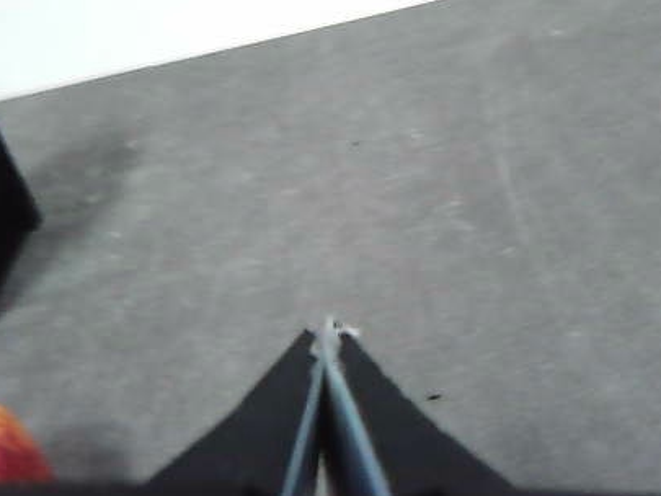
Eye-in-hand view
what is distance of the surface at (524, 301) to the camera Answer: Somewhere near 0.334 m.
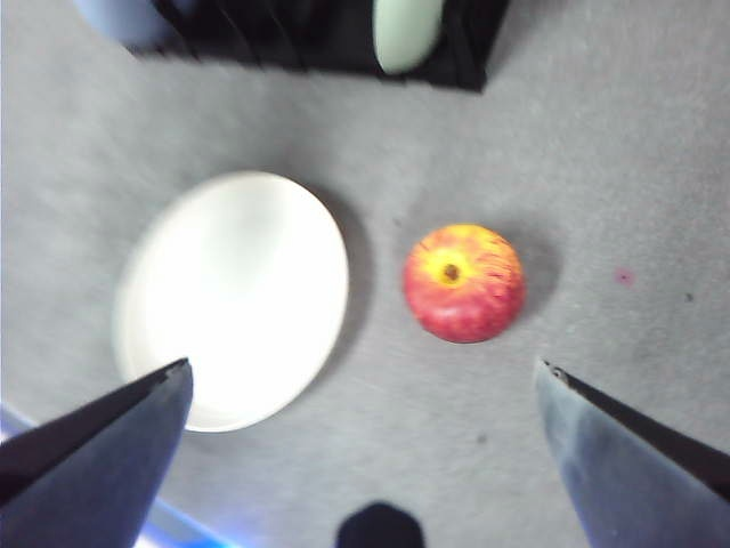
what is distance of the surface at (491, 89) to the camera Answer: Somewhere near 0.393 m.
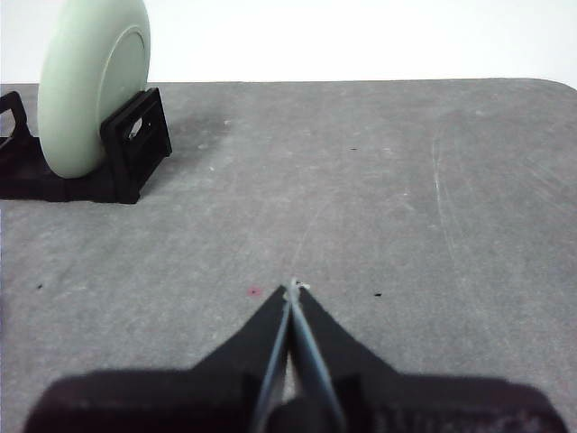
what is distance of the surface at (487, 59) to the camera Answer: Somewhere near 0.678 m.
